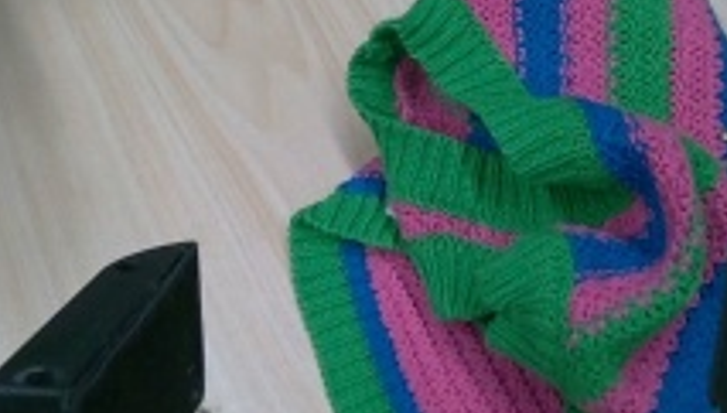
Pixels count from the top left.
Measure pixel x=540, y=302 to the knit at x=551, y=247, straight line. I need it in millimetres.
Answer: Around 15 mm
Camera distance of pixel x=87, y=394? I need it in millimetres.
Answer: Around 65 mm
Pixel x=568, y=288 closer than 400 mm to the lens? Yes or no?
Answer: Yes
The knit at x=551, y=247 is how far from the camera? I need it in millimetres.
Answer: Around 179 mm
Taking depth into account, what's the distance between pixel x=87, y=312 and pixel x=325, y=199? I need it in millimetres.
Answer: Around 162 mm
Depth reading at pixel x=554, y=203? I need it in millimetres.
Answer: Around 209 mm
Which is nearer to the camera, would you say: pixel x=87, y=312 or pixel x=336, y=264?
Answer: Pixel x=87, y=312
